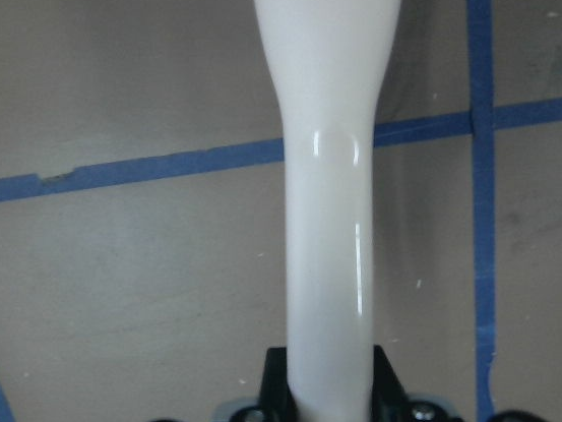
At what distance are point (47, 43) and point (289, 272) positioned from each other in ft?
0.453

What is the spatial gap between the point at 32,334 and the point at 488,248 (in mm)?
218

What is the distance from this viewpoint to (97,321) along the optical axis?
0.225 m

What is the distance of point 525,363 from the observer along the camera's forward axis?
0.238 m

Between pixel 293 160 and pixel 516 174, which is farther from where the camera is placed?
pixel 516 174

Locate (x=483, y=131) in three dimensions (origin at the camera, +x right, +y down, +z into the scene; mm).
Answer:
(86, -34, 199)

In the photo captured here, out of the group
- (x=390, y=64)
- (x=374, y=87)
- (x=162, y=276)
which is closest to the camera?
(x=374, y=87)

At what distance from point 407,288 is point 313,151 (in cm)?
12.7

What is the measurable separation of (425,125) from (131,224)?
0.134 metres

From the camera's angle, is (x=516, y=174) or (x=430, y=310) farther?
(x=430, y=310)

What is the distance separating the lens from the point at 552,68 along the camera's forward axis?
19.1cm

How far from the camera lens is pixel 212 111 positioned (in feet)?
0.638

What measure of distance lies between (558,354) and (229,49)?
0.217 metres

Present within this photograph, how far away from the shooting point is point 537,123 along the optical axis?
0.198 metres

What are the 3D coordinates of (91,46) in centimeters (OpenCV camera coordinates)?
(-7.4, -6.5, 18.5)

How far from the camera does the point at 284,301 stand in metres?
0.223

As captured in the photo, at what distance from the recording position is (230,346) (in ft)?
0.757

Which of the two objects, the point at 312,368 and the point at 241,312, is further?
the point at 241,312

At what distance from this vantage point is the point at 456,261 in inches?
8.60

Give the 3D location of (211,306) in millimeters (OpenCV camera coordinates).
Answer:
(-33, 45, 223)

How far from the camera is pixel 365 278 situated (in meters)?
0.121

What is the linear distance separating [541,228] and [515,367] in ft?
0.248

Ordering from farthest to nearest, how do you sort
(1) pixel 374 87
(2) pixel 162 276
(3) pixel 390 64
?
(2) pixel 162 276 → (3) pixel 390 64 → (1) pixel 374 87
